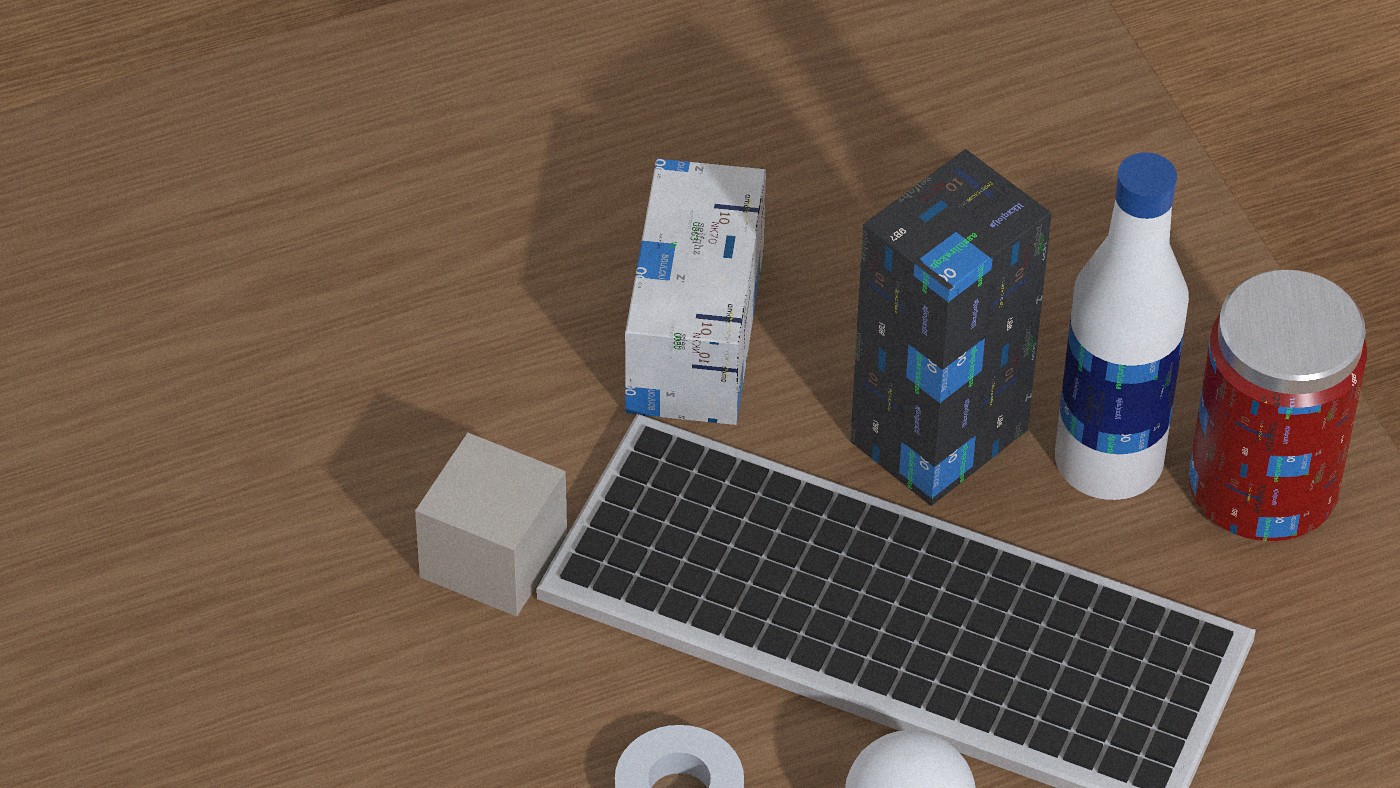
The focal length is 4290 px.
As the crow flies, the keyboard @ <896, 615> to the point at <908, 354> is 0.5 feet.
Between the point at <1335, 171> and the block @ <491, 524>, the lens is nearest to the block @ <491, 524>.
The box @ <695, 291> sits 7.6 feet from the camera.
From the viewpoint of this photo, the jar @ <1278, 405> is 7.3 feet away.
